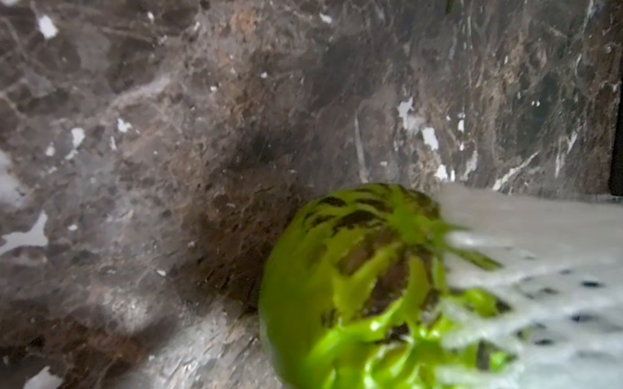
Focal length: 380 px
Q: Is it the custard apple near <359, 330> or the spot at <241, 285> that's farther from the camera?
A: The spot at <241, 285>.
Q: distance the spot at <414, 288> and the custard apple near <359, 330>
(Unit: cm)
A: ~1.5 cm.
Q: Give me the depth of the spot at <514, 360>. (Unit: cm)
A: ~8.8 cm.
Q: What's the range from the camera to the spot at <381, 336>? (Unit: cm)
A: ~8.5 cm.
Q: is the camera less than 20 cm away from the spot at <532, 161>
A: No.
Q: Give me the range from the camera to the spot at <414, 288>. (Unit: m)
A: ~0.088 m.
